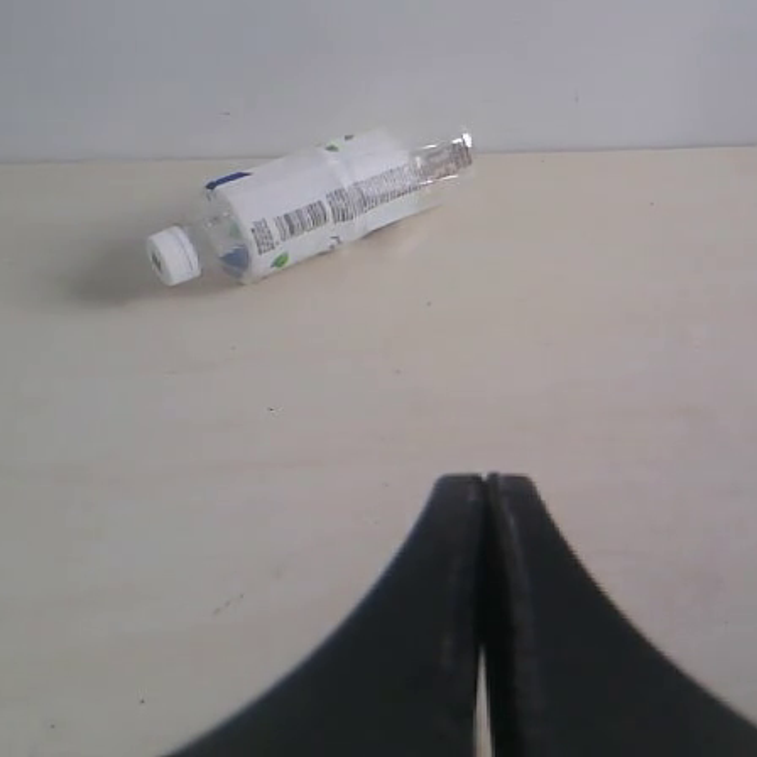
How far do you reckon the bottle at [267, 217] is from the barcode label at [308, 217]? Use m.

Estimated: 0.024 meters.

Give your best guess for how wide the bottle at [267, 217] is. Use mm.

Looks like 60 millimeters.

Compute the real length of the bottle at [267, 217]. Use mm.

Looks like 212 millimeters.

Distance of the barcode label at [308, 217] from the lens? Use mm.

Roughly 480 millimeters.

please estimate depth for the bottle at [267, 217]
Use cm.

About 46.7 centimeters from the camera.

